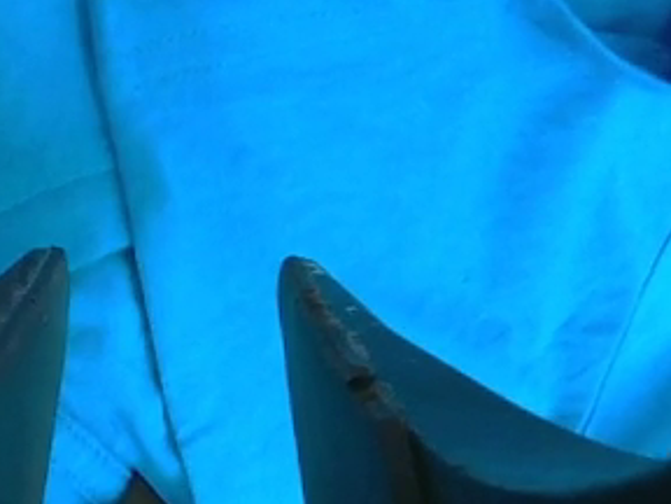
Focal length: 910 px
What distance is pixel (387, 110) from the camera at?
0.201 metres

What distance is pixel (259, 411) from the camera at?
0.205 metres

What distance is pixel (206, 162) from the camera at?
0.178 metres

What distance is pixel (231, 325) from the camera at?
0.194 metres

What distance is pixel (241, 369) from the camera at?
0.199 metres

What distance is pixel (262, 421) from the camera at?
0.206 metres

